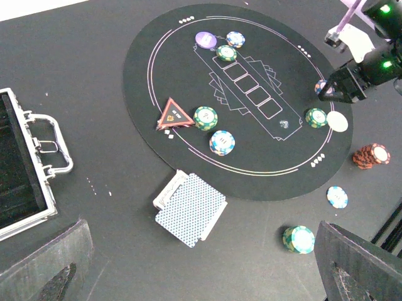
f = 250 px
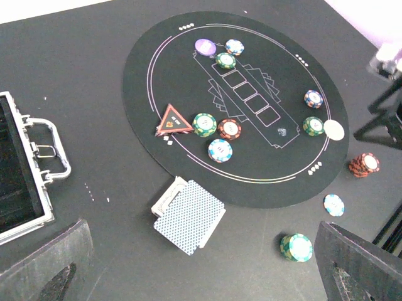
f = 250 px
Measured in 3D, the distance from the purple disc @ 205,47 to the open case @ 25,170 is 409 mm.
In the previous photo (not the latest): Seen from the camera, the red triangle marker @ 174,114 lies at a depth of 427 mm.
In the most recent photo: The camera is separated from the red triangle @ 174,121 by 427 mm.
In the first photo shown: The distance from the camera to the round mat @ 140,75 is 459 mm.
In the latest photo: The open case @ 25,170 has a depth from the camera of 318 mm.
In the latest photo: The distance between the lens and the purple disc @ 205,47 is 534 mm.
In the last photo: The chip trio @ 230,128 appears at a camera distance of 448 mm.
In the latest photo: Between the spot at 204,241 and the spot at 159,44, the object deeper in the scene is the spot at 159,44.
